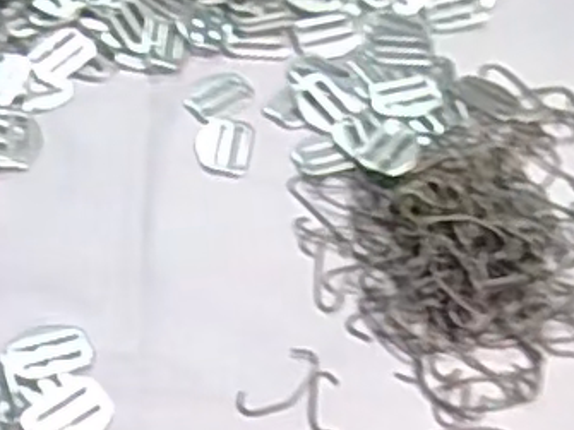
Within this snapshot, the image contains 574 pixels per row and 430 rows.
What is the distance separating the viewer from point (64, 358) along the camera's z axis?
0.400 metres

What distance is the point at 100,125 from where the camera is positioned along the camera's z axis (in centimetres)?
47.7

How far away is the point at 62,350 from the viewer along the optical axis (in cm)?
40.2

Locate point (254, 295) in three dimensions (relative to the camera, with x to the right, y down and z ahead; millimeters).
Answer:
(-14, 35, 428)

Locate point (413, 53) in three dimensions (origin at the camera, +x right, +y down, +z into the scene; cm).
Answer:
(6.4, -8.2, 51.7)

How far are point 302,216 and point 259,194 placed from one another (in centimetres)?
2.3

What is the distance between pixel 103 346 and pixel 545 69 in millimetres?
267

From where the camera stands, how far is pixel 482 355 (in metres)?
0.416

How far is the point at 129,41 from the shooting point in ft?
1.657

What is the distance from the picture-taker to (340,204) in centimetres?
45.7

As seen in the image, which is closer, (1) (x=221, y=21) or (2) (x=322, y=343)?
(2) (x=322, y=343)

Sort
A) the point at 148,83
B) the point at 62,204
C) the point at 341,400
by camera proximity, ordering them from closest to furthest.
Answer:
1. the point at 341,400
2. the point at 62,204
3. the point at 148,83

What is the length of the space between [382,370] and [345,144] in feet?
0.386

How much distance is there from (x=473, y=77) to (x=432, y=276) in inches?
5.25

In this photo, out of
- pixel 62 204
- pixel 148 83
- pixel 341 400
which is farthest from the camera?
pixel 148 83

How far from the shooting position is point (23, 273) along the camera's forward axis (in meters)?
0.427

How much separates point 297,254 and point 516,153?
120 mm

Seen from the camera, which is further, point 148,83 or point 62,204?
point 148,83

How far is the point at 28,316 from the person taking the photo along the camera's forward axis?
413 mm

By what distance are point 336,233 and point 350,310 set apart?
0.041 m

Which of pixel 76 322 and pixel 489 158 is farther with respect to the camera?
pixel 489 158

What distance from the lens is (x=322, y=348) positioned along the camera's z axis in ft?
1.354

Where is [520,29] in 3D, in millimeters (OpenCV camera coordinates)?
(121, -96, 535)
